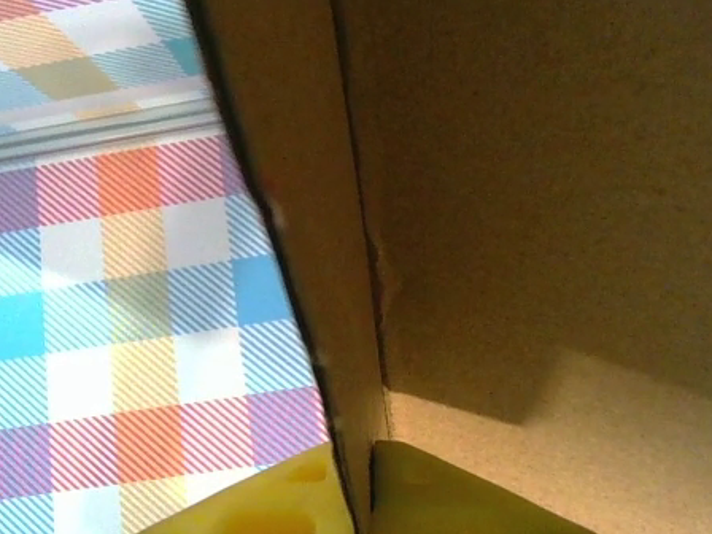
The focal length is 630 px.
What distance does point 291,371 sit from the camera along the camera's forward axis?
79.5 cm

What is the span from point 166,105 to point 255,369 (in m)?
0.370

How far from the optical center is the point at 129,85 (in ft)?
2.479

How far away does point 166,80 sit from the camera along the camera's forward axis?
0.760 m

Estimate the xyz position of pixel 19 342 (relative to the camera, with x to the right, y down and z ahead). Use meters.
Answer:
(-0.447, 0.100, 0.827)

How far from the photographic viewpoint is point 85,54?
67.6 cm

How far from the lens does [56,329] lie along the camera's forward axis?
0.826 meters

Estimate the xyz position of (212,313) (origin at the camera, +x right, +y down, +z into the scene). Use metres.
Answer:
(-0.187, 0.060, 0.813)

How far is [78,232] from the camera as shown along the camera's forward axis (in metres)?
0.842

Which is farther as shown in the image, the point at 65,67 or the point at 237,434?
the point at 237,434

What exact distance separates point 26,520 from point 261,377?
34.8 cm

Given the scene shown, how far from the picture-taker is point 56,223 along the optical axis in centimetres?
84.6

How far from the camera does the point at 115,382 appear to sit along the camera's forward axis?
810 mm

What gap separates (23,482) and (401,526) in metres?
0.883

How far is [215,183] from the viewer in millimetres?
837

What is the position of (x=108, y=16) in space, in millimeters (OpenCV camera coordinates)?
(-249, -252, 614)

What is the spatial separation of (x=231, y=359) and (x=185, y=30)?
0.400 meters

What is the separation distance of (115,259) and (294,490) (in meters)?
0.820

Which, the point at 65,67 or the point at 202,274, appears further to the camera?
the point at 202,274

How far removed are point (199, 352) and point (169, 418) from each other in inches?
3.58
